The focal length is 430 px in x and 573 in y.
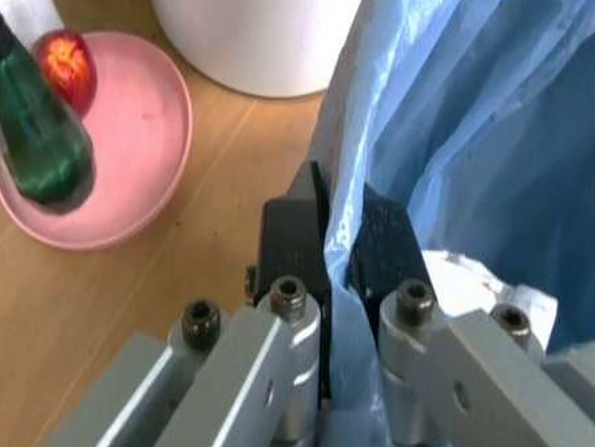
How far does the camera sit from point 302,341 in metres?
0.092

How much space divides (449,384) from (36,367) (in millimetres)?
442

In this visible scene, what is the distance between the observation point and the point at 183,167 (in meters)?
0.499

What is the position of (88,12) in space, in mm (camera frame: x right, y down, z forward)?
(-272, -206, 548)

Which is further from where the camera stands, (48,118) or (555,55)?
(48,118)

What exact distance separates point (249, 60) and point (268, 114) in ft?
0.198

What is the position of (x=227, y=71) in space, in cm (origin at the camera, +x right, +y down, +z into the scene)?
(-8.3, -13.7, 51.3)

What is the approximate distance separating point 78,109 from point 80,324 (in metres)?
0.172

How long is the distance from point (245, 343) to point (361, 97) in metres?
0.051

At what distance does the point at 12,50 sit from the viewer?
0.335m

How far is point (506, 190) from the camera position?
23.9 centimetres

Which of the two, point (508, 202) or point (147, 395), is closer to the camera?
point (147, 395)

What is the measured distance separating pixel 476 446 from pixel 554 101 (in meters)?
0.171

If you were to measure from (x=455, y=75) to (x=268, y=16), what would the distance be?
0.969ft

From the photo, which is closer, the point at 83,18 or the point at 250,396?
the point at 250,396

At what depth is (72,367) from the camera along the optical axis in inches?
16.51

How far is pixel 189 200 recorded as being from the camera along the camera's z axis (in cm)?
48.8

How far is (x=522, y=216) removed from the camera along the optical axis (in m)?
0.245

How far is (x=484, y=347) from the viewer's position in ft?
0.248

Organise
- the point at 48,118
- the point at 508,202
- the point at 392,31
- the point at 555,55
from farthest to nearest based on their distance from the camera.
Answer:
the point at 48,118 > the point at 508,202 > the point at 555,55 > the point at 392,31

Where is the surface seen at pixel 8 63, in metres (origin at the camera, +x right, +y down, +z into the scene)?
(-0.231, -0.096, 0.336)

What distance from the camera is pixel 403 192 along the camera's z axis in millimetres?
233

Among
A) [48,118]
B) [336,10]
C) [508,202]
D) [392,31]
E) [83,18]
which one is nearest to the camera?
[392,31]
